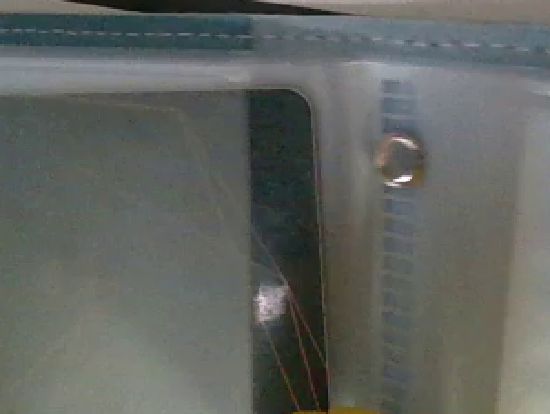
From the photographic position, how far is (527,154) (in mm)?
77

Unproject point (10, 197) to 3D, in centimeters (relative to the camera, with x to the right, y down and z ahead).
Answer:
(-4.5, -0.2, 12.5)

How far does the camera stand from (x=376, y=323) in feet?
0.30

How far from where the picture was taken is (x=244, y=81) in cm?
9.2

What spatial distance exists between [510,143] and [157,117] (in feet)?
0.16

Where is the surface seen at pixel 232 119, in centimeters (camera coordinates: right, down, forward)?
(-0.6, -1.2, 9.5)

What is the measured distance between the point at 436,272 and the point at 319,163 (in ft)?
0.06

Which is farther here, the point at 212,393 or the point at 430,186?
the point at 212,393

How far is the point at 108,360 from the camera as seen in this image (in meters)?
0.12

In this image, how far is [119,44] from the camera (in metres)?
0.11

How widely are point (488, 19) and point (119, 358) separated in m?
0.08

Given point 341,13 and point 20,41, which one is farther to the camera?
point 20,41

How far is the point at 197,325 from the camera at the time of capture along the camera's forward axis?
10.8 cm

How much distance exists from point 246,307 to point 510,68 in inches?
1.92

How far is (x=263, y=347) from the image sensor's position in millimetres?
102

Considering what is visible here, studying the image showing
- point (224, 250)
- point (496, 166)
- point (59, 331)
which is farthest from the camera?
point (59, 331)

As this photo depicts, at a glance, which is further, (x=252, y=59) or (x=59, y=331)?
(x=59, y=331)

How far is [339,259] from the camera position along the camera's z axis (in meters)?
0.09

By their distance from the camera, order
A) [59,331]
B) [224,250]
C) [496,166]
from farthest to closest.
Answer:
[59,331] > [224,250] > [496,166]

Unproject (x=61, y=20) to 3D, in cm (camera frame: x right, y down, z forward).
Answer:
(-3.3, -2.9, 11.3)

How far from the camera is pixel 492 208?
0.263 ft

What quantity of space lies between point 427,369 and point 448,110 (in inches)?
1.29
